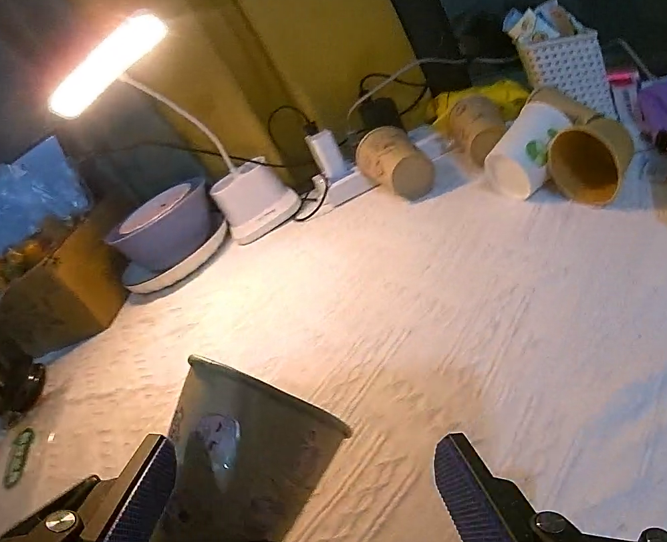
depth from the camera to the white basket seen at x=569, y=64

15.0in

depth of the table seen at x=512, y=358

8.9in

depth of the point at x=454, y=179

17.5in

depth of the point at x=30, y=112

20.1in

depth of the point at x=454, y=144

19.3in

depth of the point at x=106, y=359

17.1in

